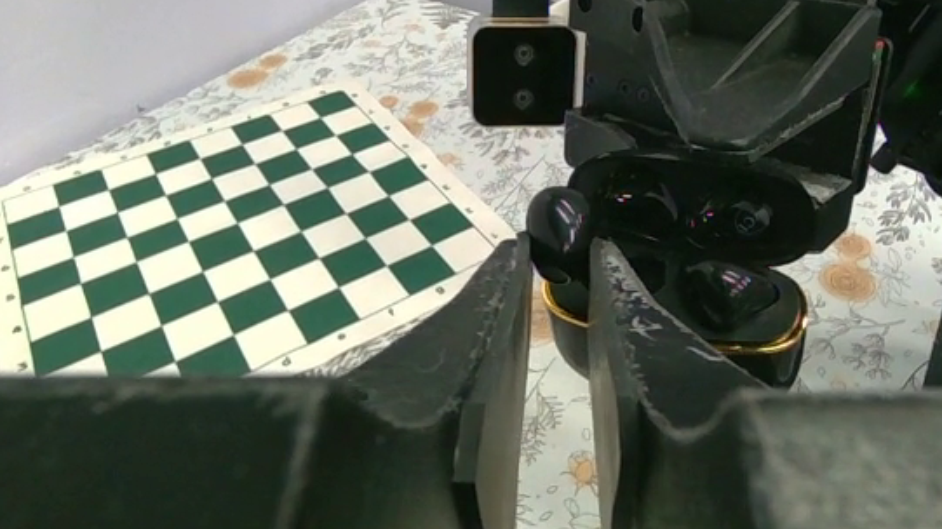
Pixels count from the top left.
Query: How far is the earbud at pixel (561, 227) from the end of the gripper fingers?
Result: Close to 0.5 in.
